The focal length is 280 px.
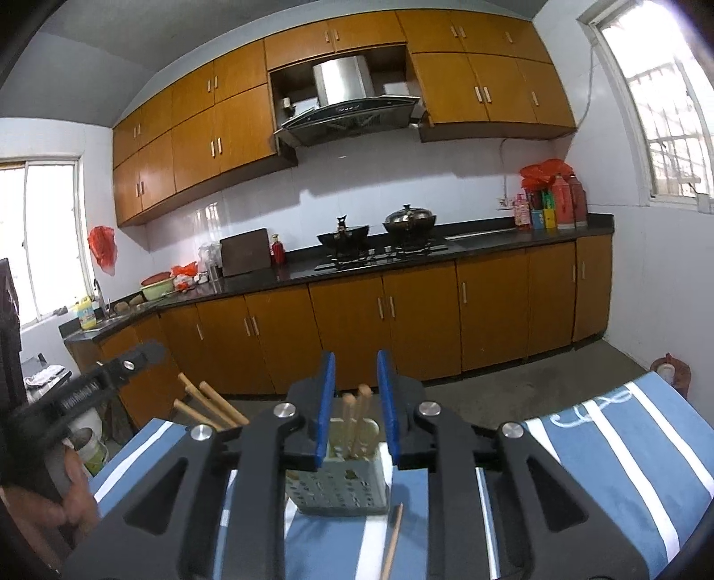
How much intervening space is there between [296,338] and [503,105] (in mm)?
1872

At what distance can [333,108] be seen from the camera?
123.8cm

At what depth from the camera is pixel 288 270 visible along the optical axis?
1.616m

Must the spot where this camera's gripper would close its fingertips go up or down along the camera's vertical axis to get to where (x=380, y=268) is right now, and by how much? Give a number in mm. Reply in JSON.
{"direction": "up", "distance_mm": 145}

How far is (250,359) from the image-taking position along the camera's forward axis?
1.539 meters

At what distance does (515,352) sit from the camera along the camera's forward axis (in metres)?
1.388

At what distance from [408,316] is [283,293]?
0.658m

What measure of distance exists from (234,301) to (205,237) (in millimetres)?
894

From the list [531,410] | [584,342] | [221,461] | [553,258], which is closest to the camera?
[221,461]

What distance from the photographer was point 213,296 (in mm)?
1451

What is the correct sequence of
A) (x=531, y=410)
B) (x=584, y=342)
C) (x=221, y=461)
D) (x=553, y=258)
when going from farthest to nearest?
(x=584, y=342) > (x=553, y=258) > (x=531, y=410) > (x=221, y=461)

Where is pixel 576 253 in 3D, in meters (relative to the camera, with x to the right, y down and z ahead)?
(1.274, -0.219, 1.195)

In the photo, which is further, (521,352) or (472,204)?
(472,204)

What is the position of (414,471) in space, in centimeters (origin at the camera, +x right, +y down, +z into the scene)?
(8.8, 27.0, 33.8)

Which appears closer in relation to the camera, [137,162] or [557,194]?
[557,194]

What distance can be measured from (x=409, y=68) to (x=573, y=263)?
1.564 meters

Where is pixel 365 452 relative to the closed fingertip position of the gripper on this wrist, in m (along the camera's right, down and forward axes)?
(0.008, 0.118, 0.102)

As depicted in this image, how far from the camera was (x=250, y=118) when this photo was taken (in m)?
1.355

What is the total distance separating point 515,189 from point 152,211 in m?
2.798

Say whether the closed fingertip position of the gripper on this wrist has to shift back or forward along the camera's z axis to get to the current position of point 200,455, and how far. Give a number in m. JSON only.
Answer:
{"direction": "back", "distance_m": 0.074}

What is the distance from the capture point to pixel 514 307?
1.318 meters

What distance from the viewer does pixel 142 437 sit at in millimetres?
433

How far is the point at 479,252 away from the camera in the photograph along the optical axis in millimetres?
1266

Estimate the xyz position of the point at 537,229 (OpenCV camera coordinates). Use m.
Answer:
(1.225, -0.418, 1.522)

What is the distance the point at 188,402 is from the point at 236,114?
6.618ft

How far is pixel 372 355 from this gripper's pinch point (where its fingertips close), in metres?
1.369

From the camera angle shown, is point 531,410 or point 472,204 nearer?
point 531,410
